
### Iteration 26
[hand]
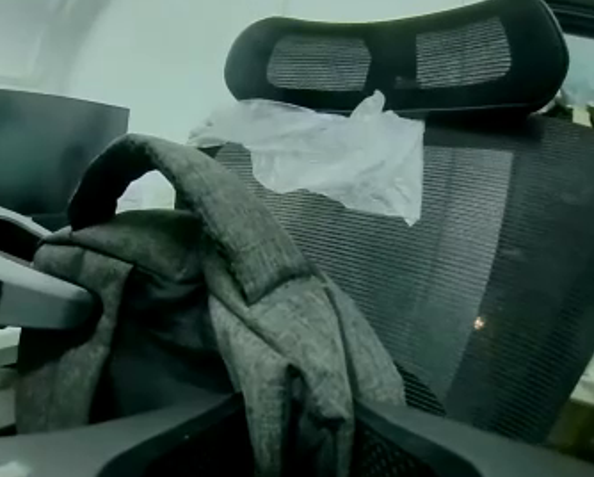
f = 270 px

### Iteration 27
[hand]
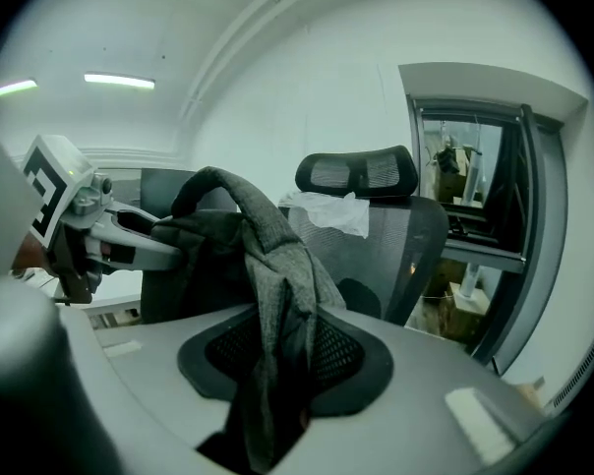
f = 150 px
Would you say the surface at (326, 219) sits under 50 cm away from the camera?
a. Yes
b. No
a

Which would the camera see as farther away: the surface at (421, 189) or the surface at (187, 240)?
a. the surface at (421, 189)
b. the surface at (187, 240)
a

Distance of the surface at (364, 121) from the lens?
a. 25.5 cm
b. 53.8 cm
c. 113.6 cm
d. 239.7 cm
b

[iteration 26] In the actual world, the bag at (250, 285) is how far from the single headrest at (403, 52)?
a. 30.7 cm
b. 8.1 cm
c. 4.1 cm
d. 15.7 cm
a

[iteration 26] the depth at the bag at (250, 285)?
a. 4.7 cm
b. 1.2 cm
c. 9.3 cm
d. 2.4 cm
c

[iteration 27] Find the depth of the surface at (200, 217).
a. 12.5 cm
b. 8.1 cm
a

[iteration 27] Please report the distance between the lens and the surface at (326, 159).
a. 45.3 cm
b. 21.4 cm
a

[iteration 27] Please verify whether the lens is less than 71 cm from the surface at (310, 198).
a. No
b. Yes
b

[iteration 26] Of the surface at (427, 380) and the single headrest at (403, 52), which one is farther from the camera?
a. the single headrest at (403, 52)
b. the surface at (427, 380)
a

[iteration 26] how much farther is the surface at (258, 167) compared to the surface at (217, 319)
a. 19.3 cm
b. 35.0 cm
a

